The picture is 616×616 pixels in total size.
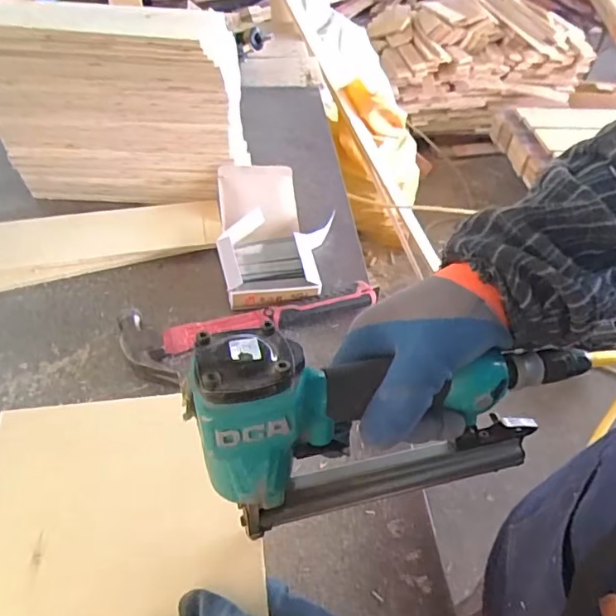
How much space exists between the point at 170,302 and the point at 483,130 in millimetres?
2187

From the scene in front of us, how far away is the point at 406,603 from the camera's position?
1.507 ft

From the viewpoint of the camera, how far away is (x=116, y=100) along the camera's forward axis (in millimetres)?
783

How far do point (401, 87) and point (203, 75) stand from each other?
6.127ft

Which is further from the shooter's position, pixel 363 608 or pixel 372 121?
pixel 372 121

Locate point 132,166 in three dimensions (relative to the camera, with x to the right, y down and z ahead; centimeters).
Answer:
(-27.8, -22.4, 85.2)

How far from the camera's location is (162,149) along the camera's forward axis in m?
0.833

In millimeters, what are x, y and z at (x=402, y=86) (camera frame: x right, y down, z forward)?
(428, -994, 2386)

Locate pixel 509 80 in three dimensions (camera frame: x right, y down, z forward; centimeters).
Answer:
(93.7, -105.2, 244.6)

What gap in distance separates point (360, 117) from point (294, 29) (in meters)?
0.369

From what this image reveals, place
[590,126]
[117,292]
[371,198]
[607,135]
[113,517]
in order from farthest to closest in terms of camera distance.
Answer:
[590,126] → [371,198] → [117,292] → [113,517] → [607,135]

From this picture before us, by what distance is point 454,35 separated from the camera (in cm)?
242.1

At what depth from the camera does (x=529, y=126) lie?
2.262m

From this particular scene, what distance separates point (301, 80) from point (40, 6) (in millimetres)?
644

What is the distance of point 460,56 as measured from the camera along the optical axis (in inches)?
93.55

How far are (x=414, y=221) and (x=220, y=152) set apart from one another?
84.4 centimetres

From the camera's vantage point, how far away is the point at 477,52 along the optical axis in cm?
240.3

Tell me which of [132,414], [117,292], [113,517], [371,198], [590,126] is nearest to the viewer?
[113,517]

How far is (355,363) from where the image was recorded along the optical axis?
0.324m

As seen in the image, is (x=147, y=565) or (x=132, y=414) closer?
(x=147, y=565)

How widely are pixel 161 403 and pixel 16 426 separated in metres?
0.114

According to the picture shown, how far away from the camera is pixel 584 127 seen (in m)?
2.256

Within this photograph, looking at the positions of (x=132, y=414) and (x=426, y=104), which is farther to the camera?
(x=426, y=104)
